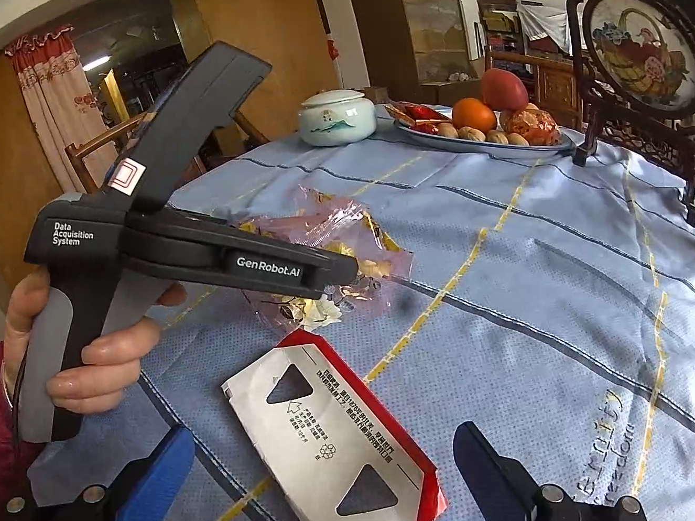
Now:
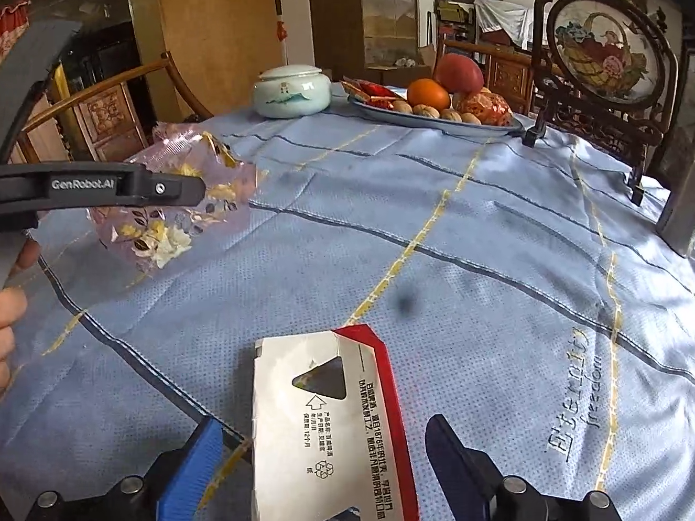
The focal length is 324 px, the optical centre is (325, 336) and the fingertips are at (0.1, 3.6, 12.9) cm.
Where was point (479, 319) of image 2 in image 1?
[500, 384]
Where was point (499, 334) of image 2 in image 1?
[519, 402]
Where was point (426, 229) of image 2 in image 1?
[459, 276]
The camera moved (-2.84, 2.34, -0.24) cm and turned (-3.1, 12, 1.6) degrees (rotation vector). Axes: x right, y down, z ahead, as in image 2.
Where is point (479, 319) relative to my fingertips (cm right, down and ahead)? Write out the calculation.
In image 1: (500, 384)
Lens distortion: too large to triangulate
Depth by eye ≈ 16.6 cm
Right of the camera ≈ 8.6 cm
Down from the camera ≈ -0.9 cm
From the fingertips = (right, down, depth) − fingertips = (8.6, -0.9, 16.6) − (0.1, 3.6, 12.9) = (8.5, -4.5, 3.7) cm
Is that point where the fingertips would close? no
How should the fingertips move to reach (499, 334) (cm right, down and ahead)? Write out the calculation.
In image 1: (519, 402)
Lens distortion: too large to triangulate
Depth by eye ≈ 15.8 cm
Right of the camera ≈ 9.4 cm
Down from the camera ≈ -0.1 cm
From the fingertips = (right, down, depth) − fingertips = (9.4, -0.1, 15.8) − (0.1, 3.6, 12.9) = (9.3, -3.7, 2.9) cm
Is that point where the fingertips would close? no
